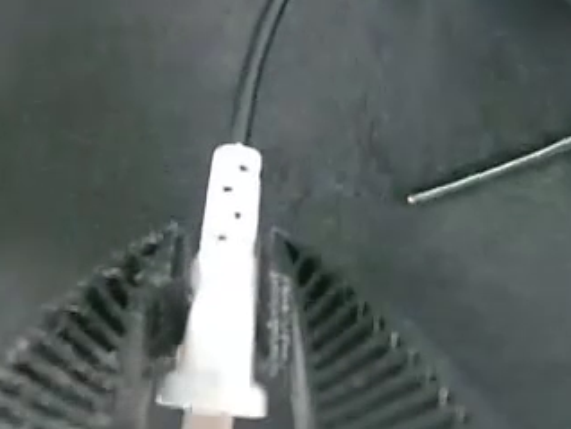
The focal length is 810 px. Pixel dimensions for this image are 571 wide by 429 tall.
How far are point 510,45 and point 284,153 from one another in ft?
0.186

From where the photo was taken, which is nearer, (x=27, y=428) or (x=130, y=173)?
(x=27, y=428)

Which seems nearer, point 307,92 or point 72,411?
point 72,411

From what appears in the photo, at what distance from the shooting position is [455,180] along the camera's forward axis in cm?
19.1

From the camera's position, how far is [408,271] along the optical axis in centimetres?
20.2

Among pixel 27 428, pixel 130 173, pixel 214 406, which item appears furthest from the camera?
pixel 130 173

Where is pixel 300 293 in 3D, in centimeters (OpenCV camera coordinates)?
(0.2, 1.1, 11.7)

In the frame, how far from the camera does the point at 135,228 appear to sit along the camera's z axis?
20.7 cm

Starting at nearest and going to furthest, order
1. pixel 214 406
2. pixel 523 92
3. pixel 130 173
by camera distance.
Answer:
pixel 214 406
pixel 523 92
pixel 130 173

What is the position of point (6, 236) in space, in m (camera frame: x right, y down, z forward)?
(-0.073, 0.006, 0.213)

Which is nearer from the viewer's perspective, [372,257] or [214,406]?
[214,406]

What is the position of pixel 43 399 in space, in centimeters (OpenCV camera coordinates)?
(-2.8, 2.1, 9.5)

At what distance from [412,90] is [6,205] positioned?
107mm

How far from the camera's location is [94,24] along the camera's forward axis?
18.6cm

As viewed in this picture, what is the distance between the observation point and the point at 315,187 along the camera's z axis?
0.644 feet

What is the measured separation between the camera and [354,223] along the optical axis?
19.9 cm

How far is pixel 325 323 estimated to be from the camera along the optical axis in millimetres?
110

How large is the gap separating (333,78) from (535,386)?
0.094 meters

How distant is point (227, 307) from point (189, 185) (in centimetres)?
7.8

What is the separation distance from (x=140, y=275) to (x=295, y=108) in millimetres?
80

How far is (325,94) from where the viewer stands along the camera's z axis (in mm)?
186

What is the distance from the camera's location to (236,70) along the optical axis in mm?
187

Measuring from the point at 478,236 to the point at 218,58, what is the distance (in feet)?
0.245
